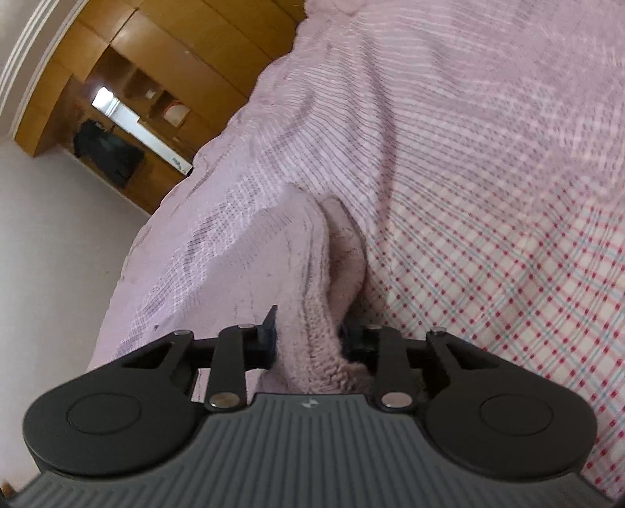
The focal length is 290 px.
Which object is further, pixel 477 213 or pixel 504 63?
pixel 504 63

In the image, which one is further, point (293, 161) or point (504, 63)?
point (293, 161)

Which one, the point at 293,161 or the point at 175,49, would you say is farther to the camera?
the point at 175,49

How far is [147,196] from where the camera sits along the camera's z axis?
297.6cm

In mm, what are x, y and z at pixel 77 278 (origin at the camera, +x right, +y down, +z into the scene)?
(-1959, 296, 1846)

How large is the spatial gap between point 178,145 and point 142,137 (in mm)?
436

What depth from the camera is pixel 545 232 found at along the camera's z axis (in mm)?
90

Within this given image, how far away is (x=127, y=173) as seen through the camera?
2544mm

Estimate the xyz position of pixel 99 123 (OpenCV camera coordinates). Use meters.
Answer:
(-2.258, -1.271, 2.299)

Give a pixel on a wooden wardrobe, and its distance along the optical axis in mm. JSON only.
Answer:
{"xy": [129, 78], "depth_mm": 2260}

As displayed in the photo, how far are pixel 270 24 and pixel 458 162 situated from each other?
278.9 cm

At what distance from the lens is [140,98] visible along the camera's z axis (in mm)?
2488

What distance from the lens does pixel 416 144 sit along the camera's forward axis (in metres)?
0.195

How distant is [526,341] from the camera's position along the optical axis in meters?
0.077

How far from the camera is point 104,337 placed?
755 mm

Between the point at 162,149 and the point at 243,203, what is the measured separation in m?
2.951

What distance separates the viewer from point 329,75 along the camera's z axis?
0.390 m

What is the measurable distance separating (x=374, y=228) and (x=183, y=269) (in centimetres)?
34.2
